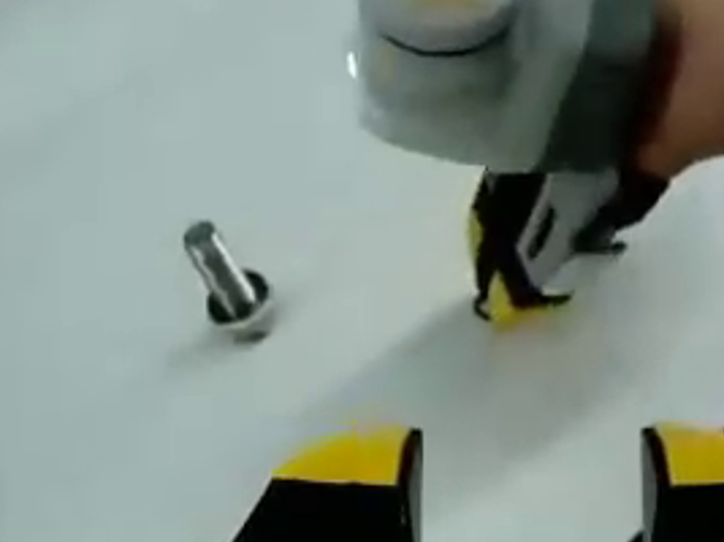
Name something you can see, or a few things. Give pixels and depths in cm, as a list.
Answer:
- stud [220, 272]: 27.4 cm
- table [136, 85]: 49.0 cm

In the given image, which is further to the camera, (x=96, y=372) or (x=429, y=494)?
(x=96, y=372)

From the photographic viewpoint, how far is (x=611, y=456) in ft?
0.75

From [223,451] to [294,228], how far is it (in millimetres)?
139

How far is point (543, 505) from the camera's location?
22.4 cm

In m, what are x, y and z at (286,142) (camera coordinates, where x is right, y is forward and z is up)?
(-0.055, 0.396, 0.088)

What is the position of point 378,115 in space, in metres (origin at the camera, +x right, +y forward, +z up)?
(0.004, 0.146, 0.040)

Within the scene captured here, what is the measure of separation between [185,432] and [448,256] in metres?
0.17

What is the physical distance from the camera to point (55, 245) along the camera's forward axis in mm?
382

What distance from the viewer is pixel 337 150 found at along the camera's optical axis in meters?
0.38

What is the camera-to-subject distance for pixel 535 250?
205mm

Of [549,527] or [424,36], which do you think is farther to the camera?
[549,527]

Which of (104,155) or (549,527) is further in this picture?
(104,155)

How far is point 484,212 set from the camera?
252mm

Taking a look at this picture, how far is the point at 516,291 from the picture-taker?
227 millimetres

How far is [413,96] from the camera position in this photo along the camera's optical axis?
0.430ft

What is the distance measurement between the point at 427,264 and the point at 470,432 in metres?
0.10

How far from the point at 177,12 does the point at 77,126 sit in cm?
19.2
